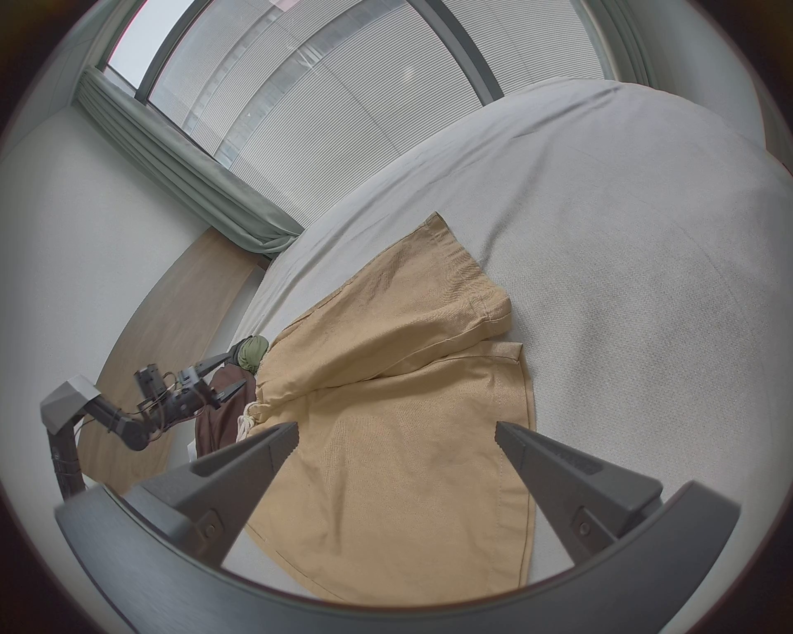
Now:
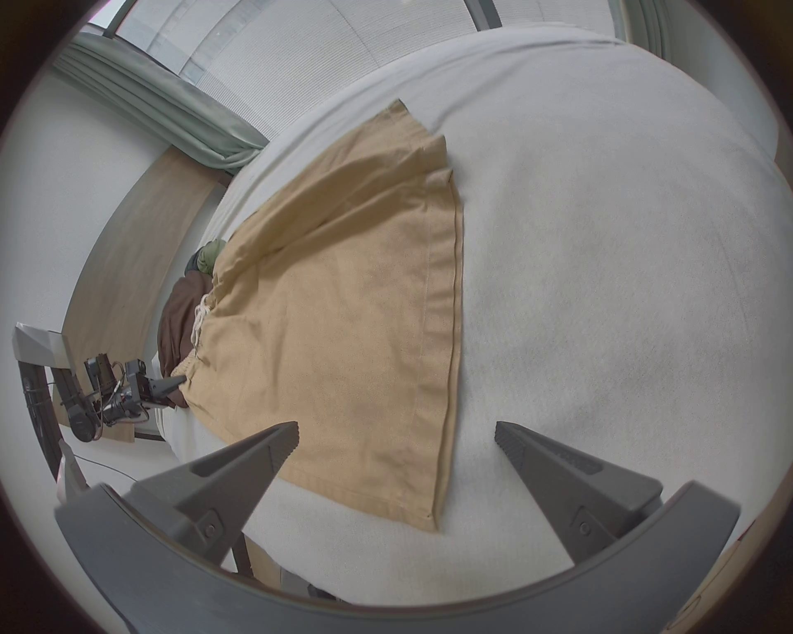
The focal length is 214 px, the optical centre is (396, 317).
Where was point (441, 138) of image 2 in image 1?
[506, 299]
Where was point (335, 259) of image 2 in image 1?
[396, 419]
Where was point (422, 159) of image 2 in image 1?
[488, 327]
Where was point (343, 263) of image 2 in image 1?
[406, 428]
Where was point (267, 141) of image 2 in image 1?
[301, 229]
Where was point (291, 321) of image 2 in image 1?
[351, 474]
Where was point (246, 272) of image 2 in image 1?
[295, 401]
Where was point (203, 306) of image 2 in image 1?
[247, 416]
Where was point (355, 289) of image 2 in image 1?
[423, 461]
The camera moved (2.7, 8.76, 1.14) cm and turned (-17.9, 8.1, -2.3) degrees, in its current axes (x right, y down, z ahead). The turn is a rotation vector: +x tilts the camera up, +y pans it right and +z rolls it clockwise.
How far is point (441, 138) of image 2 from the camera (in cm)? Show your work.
Match in image 1: (506, 299)
Lens distortion: too large to triangulate
Estimated depth ≈ 14.1 cm
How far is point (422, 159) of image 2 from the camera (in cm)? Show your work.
Match in image 1: (488, 327)
Lens distortion: too large to triangulate
Estimated depth ≈ 14.9 cm
